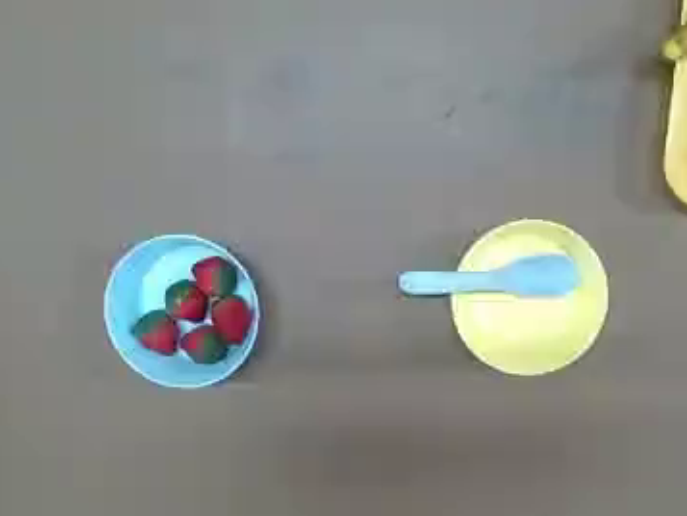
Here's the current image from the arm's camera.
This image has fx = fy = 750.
Estimate the camera's range to pixel [653, 482]. Measure in mm.
609 mm.

Estimate how far from the lens pixel [624, 137] is. Measure in mm.
586 mm.

Quick one: depth of pixel [16, 56] (mm)?
612 mm.

depth of pixel [166, 77]
Measure in mm.
606 mm.

Quick one: depth of pixel [97, 239] (mm)?
621 mm.

